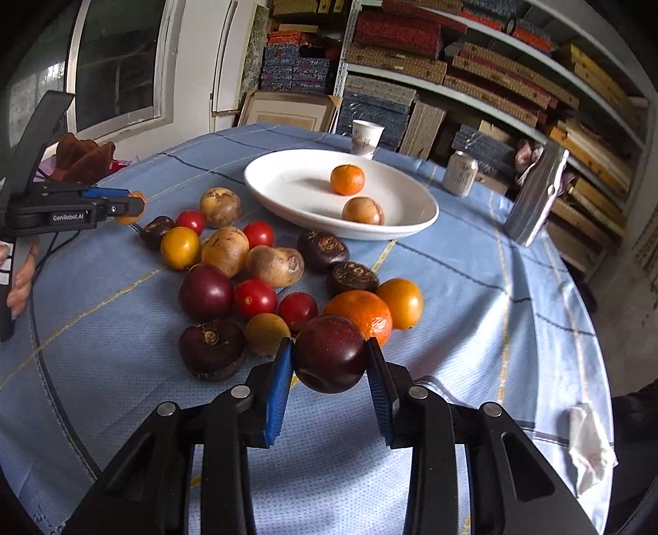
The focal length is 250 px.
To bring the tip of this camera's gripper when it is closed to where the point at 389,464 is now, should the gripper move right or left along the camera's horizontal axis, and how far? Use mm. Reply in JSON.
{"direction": "right", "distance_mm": 30}

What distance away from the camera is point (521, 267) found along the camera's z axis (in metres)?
0.30

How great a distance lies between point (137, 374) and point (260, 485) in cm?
10.1

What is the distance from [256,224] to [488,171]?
52.84 inches

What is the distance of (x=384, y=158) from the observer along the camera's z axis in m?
0.56

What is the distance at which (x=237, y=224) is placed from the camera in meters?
0.26

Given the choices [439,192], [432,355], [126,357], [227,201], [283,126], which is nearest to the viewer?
[126,357]

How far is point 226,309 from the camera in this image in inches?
6.21

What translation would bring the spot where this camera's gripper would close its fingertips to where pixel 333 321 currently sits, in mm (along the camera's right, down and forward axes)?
(0, -17, -10)

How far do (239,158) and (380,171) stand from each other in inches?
10.31

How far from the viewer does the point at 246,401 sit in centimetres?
7.0

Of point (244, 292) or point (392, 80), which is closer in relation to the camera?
point (244, 292)

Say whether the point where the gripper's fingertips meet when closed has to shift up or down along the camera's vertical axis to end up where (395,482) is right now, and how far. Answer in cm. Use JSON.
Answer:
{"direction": "down", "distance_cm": 7.1}

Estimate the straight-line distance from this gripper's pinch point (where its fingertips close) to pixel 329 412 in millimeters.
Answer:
41

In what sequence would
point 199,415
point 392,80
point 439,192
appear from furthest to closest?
point 392,80, point 439,192, point 199,415

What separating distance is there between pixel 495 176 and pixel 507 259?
108.8cm

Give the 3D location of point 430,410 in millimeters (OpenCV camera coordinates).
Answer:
(30, 38, 64)

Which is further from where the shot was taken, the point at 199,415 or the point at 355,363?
the point at 355,363

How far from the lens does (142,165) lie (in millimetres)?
352

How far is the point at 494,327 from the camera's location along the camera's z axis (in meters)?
0.21

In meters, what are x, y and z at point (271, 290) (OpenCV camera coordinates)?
(-0.040, 0.006, 0.167)

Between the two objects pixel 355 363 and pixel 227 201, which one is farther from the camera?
pixel 227 201

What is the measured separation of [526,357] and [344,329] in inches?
7.76

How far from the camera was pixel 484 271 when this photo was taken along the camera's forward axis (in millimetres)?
278

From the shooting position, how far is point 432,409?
64mm

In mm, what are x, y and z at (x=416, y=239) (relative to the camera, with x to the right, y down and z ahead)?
(105, -51, 298)

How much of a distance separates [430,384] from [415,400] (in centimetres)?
9.2
